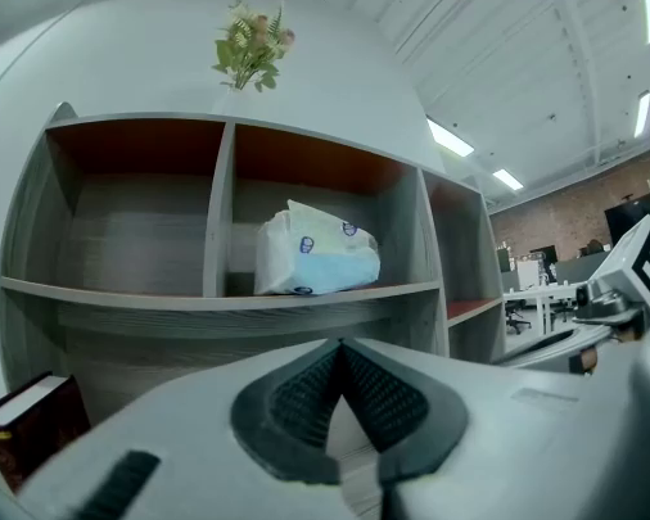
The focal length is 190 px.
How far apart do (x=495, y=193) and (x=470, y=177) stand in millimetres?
4999

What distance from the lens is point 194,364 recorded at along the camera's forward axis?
0.24 m

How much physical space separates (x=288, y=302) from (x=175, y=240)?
0.22m

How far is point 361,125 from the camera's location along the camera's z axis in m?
0.46

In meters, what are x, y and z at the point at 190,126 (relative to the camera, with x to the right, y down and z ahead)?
(-0.171, -0.165, 0.185)

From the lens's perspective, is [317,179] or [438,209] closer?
[317,179]

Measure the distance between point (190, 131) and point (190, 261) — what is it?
186 mm

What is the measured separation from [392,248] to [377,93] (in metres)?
0.59

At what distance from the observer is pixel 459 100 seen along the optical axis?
149.2 centimetres

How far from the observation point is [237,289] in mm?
288

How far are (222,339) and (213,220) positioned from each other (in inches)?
7.38

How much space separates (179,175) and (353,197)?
1.116ft

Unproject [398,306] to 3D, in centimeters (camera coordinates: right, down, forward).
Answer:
(14.5, 9.3, 36.4)

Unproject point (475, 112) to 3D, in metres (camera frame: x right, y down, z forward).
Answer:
(1.836, -1.785, 1.596)

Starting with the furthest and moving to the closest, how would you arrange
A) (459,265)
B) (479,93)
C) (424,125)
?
(479,93) > (424,125) > (459,265)

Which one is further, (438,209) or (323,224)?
(438,209)

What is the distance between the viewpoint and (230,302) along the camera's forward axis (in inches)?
6.68

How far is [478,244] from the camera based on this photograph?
420 mm

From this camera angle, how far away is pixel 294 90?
398 mm

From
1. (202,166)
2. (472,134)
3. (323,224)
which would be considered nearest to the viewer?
(323,224)

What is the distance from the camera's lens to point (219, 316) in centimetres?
26.6

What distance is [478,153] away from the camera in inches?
91.85

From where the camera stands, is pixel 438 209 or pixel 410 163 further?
pixel 438 209
